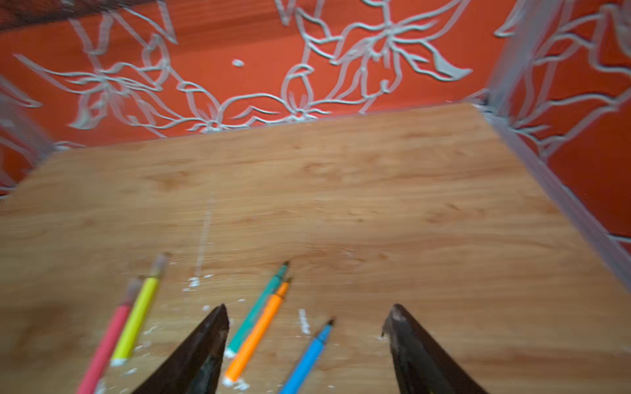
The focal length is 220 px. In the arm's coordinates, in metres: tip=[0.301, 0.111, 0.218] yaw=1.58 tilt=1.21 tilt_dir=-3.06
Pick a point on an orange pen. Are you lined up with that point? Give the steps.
Orange pen: at (240, 361)
Where the gripper would land if lowered vertically: (338, 369)
Offset right in the picture ≈ -0.110 m
Offset up in the picture ≈ 0.008 m
Picture right, in the arm's axes = (cos(yaw), sin(yaw)) = (cos(1.58), sin(1.58)) = (-0.009, 1.000)
Picture up, in the arm's axes = (-sin(yaw), cos(yaw)) = (-1.000, -0.009)
Move = offset right · picture right + offset up · picture up = -0.110 · (-0.009, 1.000) + 0.008 · (-1.000, -0.009) = (-0.007, -0.110) m
New position = tip + move = (0.301, 0.111) + (-0.007, -0.110) = (0.294, 0.001) m
Distance to move = √((-0.007)² + (-0.110)²) = 0.110 m
Lined up (within 0.02 m)? 0.110 ≥ 0.02, so no
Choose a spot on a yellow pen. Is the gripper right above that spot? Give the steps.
Yellow pen: at (126, 343)
Where the gripper would land if lowered vertically: (338, 369)
Offset right in the picture ≈ -0.265 m
Offset up in the picture ≈ 0.028 m
Picture right, in the arm's axes = (cos(yaw), sin(yaw)) = (cos(1.58), sin(1.58)) = (-0.009, 1.000)
Picture up, in the arm's axes = (-sin(yaw), cos(yaw)) = (-1.000, -0.009)
Move = offset right · picture right + offset up · picture up = -0.265 · (-0.009, 1.000) + 0.028 · (-1.000, -0.009) = (-0.026, -0.265) m
New position = tip + move = (0.301, 0.111) + (-0.026, -0.265) = (0.275, -0.154) m
Distance to move = √((-0.026)² + (-0.265)²) = 0.266 m
Lined up (within 0.02 m)? 0.266 ≥ 0.02, so no
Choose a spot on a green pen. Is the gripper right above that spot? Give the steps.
Green pen: at (242, 334)
Where the gripper would land if lowered vertically: (338, 369)
Offset right in the picture ≈ -0.113 m
Offset up in the picture ≈ 0.034 m
Picture right, in the arm's axes = (cos(yaw), sin(yaw)) = (cos(1.58), sin(1.58)) = (-0.009, 1.000)
Picture up, in the arm's axes = (-sin(yaw), cos(yaw)) = (-1.000, -0.009)
Move = offset right · picture right + offset up · picture up = -0.113 · (-0.009, 1.000) + 0.034 · (-1.000, -0.009) = (-0.033, -0.113) m
New position = tip + move = (0.301, 0.111) + (-0.033, -0.113) = (0.268, -0.002) m
Distance to move = √((-0.033)² + (-0.113)²) = 0.118 m
Lined up (within 0.02 m)? 0.118 ≥ 0.02, so no
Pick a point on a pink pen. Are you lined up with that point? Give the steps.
Pink pen: at (99, 363)
Where the gripper would land if lowered vertically: (338, 369)
Offset right in the picture ≈ -0.291 m
Offset up in the picture ≈ 0.011 m
Picture right, in the arm's axes = (cos(yaw), sin(yaw)) = (cos(1.58), sin(1.58)) = (-0.009, 1.000)
Picture up, in the arm's axes = (-sin(yaw), cos(yaw)) = (-1.000, -0.009)
Move = offset right · picture right + offset up · picture up = -0.291 · (-0.009, 1.000) + 0.011 · (-1.000, -0.009) = (-0.008, -0.291) m
New position = tip + move = (0.301, 0.111) + (-0.008, -0.291) = (0.293, -0.180) m
Distance to move = √((-0.008)² + (-0.291)²) = 0.291 m
Lined up (within 0.02 m)? 0.291 ≥ 0.02, so no
